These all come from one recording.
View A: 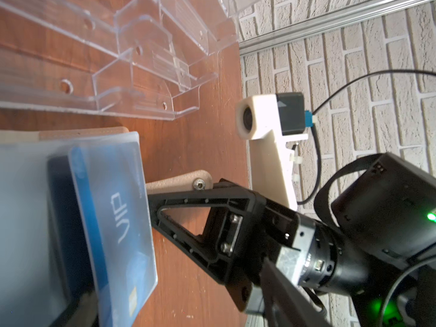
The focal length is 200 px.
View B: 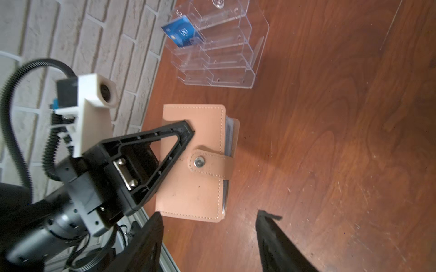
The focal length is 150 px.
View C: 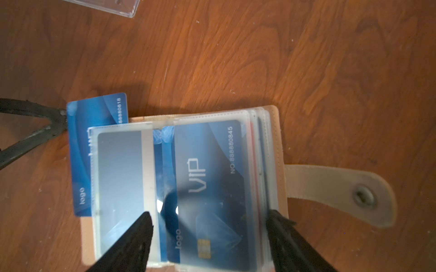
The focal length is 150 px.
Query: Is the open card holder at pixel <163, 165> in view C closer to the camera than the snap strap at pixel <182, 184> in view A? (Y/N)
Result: Y.
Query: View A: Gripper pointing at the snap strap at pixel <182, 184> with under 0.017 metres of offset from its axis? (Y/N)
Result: Y.
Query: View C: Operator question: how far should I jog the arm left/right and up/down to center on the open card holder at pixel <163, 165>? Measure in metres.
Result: left by 0.032 / up by 0.025
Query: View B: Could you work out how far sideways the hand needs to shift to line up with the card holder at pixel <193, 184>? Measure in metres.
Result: left by 0.018
